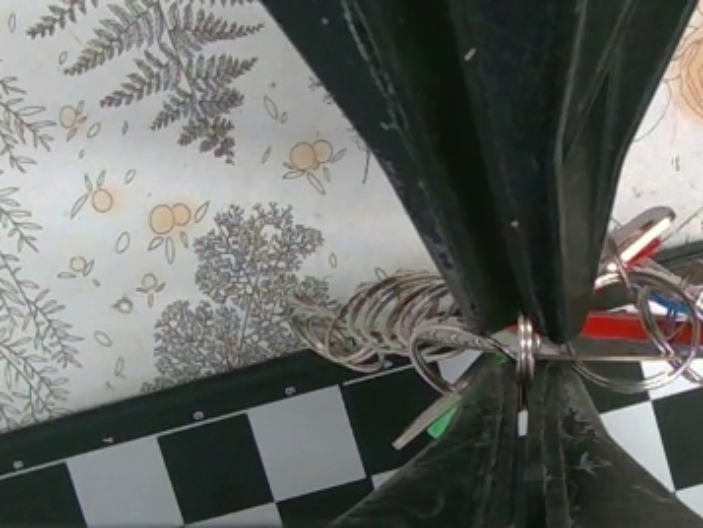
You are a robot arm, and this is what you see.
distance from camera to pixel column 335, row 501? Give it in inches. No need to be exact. 13 in
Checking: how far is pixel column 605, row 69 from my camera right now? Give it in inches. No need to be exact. 4 in
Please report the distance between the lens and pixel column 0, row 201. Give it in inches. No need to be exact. 14 in
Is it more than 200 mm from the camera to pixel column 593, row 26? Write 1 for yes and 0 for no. 0
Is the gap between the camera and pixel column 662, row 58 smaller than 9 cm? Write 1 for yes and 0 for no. 0
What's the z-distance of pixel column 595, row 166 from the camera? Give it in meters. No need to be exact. 0.12 m
